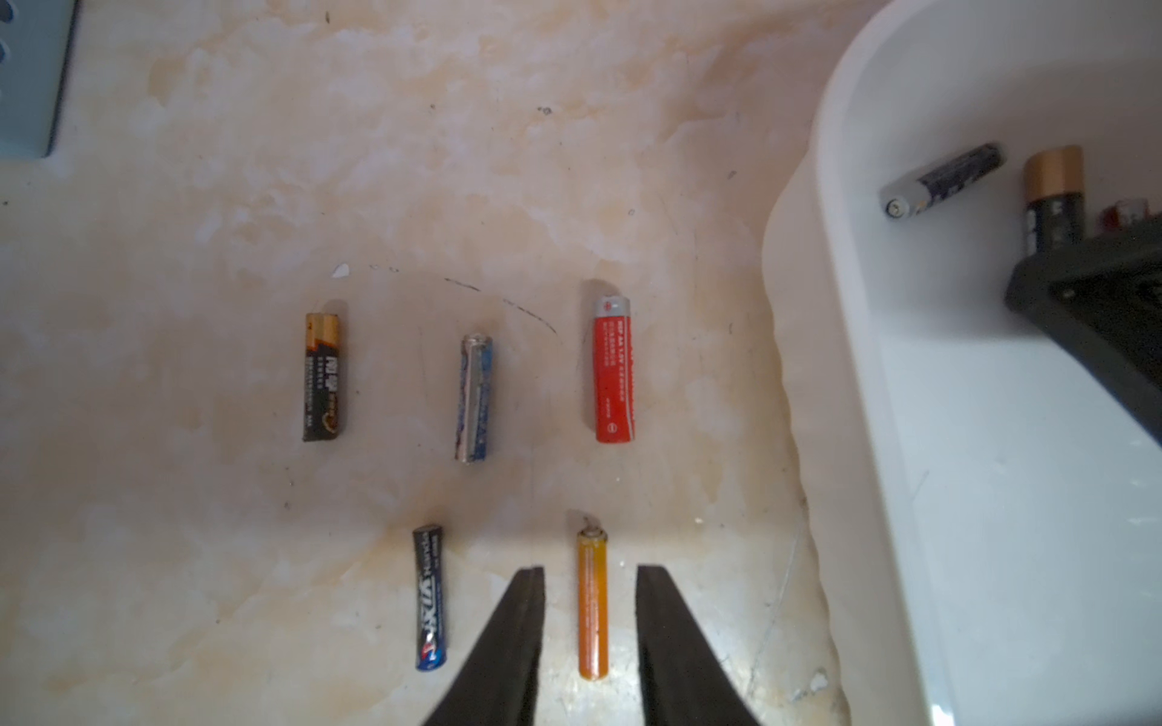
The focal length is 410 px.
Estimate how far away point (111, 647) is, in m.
0.15
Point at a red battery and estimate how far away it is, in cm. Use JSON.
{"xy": [610, 323], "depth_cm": 14.2}
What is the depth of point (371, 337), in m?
0.15
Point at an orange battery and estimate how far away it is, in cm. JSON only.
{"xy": [590, 538], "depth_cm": 13.8}
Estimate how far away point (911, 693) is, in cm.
8.3
